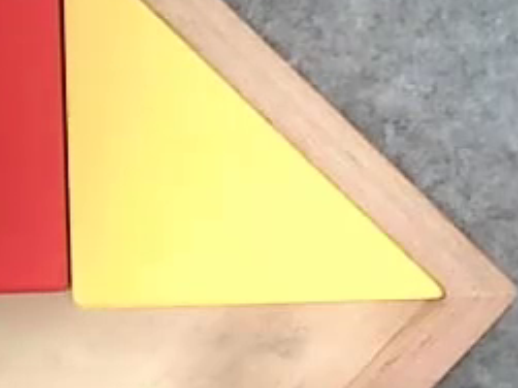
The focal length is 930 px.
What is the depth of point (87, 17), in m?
0.17
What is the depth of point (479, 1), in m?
0.18
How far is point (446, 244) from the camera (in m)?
0.17
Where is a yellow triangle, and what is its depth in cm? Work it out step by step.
Location: (201, 207)
Edge pixels: (77, 300), (256, 112)
Span in pixels = sqrt((256 - 77)^2 + (300 - 112)^2) = 260 px
True span ≈ 4.8 cm
Distance from the camera = focal length * true span / span in pixels = 930 * 4.8 / 260 = 17.2 cm
